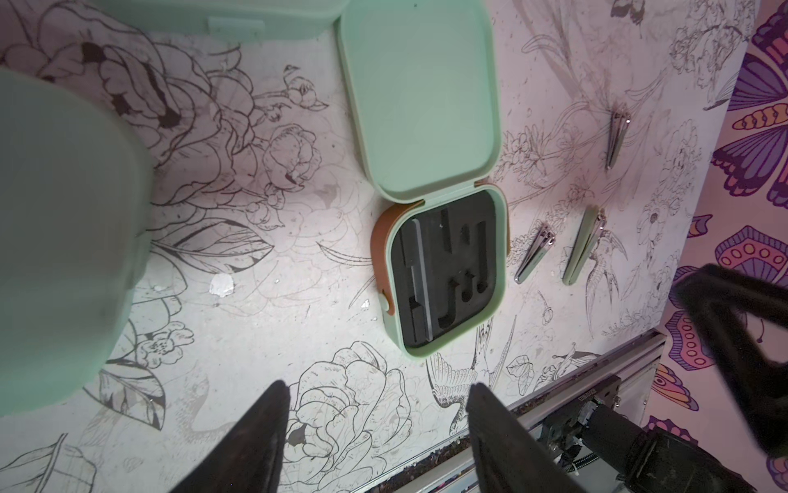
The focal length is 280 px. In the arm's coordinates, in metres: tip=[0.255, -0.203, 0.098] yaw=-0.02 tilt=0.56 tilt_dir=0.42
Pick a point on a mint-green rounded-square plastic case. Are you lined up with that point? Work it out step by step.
Mint-green rounded-square plastic case: pixel (417, 54)
Where the gripper would land: (310, 300)
Offset right in the image ≈ 0.069 m
Offset up in the image ≈ 0.133 m
Image right, in the arm's axes = (cos(yaw), sin(yaw)) = (cos(-0.02), sin(-0.02)) = (1.000, -0.020)
Image up, in the arm's axes = (-sin(yaw), cos(yaw)) = (0.020, 1.000)
Move = offset right · image right + offset up · image up = 0.069 · (1.000, -0.020) + 0.133 · (0.020, 1.000) = (0.072, 0.132) m
New position = tip + move = (0.255, -0.203) + (0.072, 0.132) = (0.327, -0.071) m
Distance to move = √(0.072² + 0.132²) = 0.150 m
Lined up (within 0.02 m)? 0.150 ≥ 0.02, so no
